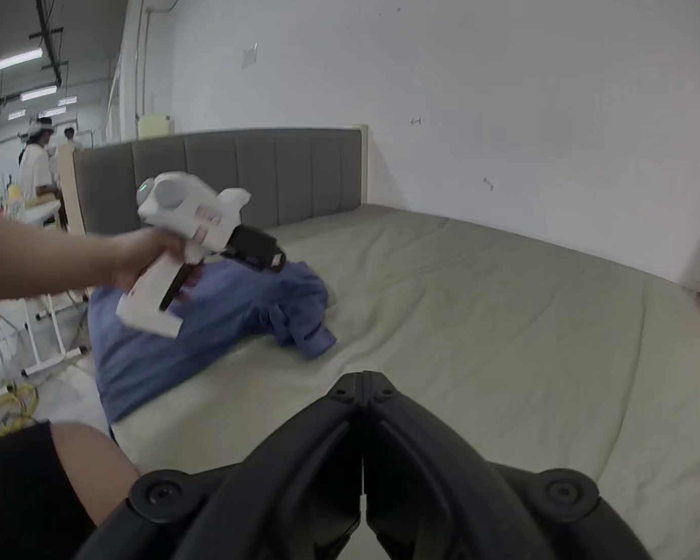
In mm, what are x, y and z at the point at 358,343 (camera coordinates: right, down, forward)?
(14, 103, 462)

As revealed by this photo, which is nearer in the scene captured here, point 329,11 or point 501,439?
point 501,439

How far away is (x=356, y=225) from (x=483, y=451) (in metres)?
0.87

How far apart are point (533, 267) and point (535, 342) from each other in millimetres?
368

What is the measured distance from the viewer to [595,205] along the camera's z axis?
2.356 ft

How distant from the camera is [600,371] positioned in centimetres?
34.4

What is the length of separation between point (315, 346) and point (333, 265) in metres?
0.36

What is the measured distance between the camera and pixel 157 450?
0.860 feet

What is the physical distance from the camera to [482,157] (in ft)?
3.08

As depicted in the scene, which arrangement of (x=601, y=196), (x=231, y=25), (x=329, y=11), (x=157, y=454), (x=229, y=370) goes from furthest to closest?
(x=231, y=25) → (x=329, y=11) → (x=601, y=196) → (x=229, y=370) → (x=157, y=454)

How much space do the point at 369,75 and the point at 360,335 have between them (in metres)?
1.19

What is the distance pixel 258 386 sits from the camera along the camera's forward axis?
37.7cm

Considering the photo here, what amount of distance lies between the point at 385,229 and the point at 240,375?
74.1cm

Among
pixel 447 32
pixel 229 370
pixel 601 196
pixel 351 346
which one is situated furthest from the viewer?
pixel 447 32

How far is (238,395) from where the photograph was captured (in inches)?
14.15

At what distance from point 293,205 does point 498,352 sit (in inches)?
33.54

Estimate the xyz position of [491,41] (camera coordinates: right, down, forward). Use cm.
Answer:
(51.2, -85.3, 71.4)

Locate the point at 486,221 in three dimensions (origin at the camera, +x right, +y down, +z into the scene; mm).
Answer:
(530, -221, 1023)

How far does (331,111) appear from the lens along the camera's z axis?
130.9 centimetres

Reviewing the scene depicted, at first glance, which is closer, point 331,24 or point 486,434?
point 486,434

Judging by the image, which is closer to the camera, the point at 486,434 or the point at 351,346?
the point at 486,434

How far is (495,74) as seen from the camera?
768 millimetres

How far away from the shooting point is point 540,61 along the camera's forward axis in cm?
64.2
